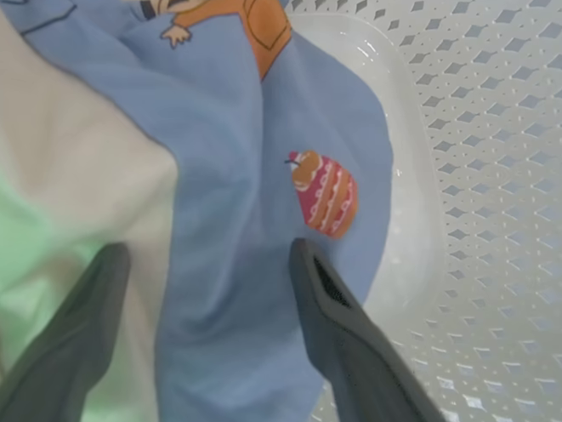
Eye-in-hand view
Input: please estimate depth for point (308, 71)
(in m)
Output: 0.109 meters
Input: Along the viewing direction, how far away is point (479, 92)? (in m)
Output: 0.195 meters
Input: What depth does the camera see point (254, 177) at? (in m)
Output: 0.089 meters
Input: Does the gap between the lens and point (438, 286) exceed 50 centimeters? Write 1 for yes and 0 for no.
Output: 0
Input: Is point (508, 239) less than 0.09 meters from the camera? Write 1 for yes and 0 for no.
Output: 0
